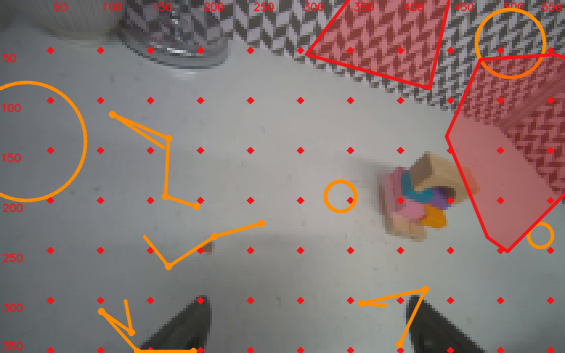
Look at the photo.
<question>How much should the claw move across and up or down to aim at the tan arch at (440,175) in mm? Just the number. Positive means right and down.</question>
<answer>[+143, -11]</answer>
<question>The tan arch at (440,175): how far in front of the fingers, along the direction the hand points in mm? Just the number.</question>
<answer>127</answer>
